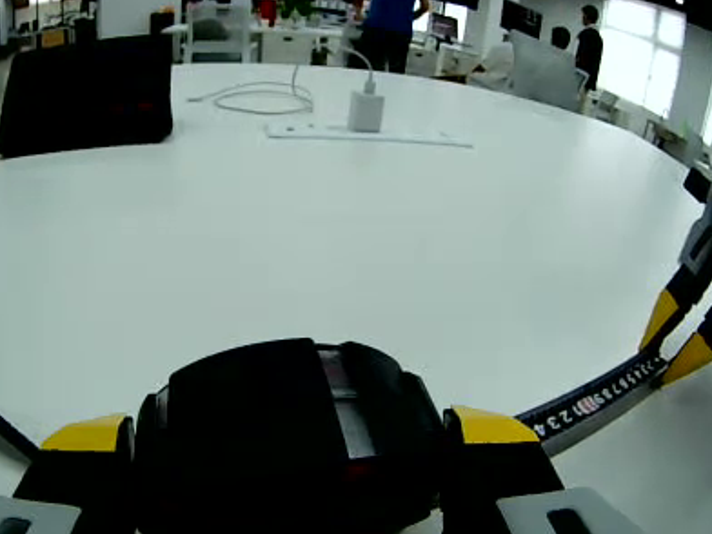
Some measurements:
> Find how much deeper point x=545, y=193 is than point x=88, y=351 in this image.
276 mm
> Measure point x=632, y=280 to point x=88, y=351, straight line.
428 mm
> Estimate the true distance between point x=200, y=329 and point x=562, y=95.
1798 mm
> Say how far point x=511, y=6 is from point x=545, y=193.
4461 mm
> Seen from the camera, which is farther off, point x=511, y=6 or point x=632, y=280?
point x=511, y=6
